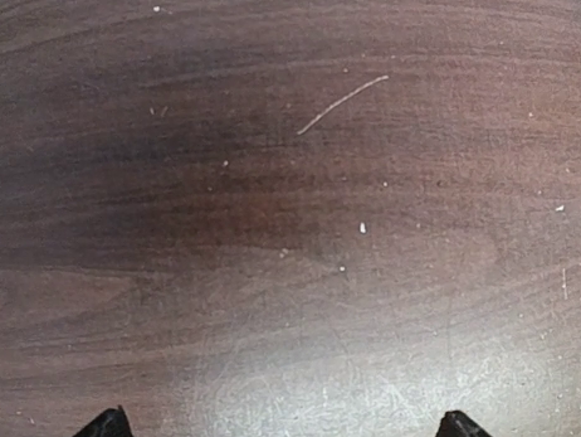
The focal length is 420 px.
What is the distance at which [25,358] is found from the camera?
186 millimetres

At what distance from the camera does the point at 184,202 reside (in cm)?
19.4

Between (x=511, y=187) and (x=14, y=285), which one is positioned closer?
(x=14, y=285)

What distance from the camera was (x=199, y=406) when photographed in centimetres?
19.3

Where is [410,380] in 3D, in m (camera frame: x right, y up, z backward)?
(0.062, -0.084, -0.202)

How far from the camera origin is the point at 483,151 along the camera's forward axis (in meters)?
0.207

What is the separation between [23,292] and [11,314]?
0.048 feet

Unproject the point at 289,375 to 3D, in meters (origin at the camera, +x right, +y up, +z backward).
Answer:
(0.000, -0.077, -0.197)

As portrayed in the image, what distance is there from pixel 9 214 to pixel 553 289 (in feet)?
0.989

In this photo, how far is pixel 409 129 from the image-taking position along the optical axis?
20.4 centimetres

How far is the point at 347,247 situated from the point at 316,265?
17 mm

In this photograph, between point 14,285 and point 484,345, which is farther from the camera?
point 484,345

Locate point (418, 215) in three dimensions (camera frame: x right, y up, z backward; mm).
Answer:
(63, 1, -203)

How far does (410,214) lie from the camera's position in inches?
8.00

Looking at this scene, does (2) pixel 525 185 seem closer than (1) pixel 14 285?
No

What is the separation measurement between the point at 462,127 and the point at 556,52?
0.306ft

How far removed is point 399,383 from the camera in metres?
0.202

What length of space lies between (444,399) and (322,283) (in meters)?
0.095

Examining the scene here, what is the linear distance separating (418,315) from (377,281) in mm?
28

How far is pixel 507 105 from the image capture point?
0.686 feet

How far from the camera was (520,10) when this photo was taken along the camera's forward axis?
211mm
